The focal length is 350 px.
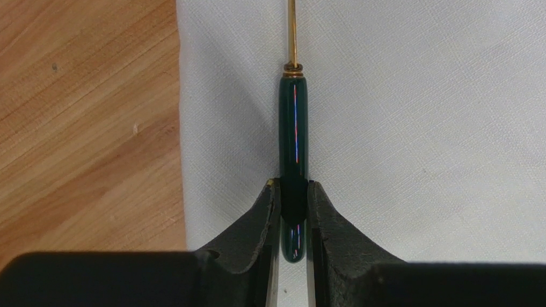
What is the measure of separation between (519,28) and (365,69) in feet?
0.218

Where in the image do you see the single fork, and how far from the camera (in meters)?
[293,131], 0.139 meters

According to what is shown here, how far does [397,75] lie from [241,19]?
67 mm

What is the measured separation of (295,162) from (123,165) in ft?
0.245

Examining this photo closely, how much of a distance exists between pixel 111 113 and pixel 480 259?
186mm

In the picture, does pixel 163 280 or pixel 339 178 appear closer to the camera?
pixel 163 280

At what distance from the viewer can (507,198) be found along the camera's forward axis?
15.9 cm

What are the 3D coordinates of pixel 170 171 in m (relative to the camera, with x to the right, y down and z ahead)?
(-0.044, 0.008, 0.155)

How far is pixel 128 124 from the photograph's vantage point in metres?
0.149

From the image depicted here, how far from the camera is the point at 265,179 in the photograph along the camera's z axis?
156mm

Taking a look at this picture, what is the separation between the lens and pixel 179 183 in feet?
0.514

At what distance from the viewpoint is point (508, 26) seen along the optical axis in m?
0.135

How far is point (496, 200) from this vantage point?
15.9cm

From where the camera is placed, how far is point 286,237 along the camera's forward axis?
0.153 m

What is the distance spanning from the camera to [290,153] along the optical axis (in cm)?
14.1

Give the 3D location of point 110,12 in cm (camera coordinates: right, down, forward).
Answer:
(-6.2, -5.4, 13.6)

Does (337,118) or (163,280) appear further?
(337,118)

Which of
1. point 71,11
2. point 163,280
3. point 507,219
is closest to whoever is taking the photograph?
point 163,280
